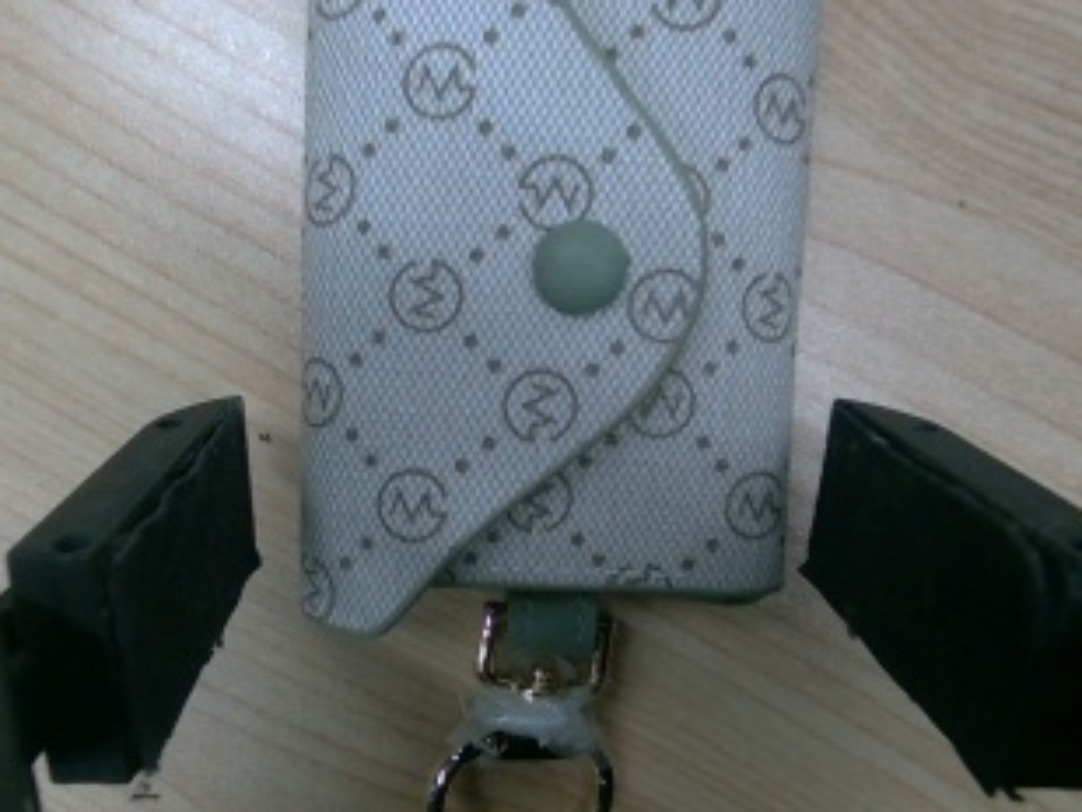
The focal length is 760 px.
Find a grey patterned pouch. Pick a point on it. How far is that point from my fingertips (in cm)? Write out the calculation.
Where the fingertips would meet: pixel (528, 435), depth ~ 11.2 cm
Grey patterned pouch: pixel (548, 446), depth ~ 8.6 cm
Ahead = object depth - fingertip depth = 8.6 - 11.2 = -2.6 cm
Right of the fingertips ~ 0.0 cm
Down from the fingertips ~ 0.0 cm
Straight-line distance = sqrt(ahead**2 + right**2 + down**2) = sqrt((-2.6)**2 + 0.0**2 + 0.0**2) = 2.6 cm
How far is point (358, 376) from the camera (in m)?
0.09
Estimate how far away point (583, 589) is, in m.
0.10
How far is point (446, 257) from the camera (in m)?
0.09
